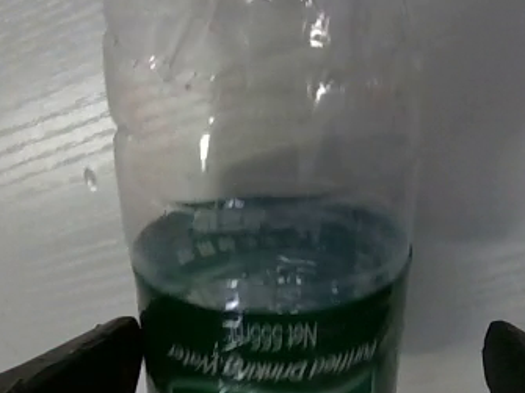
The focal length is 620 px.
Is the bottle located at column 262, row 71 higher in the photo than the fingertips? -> Yes
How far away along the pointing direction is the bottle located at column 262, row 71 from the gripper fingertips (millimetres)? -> 44 mm
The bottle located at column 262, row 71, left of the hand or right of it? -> Left
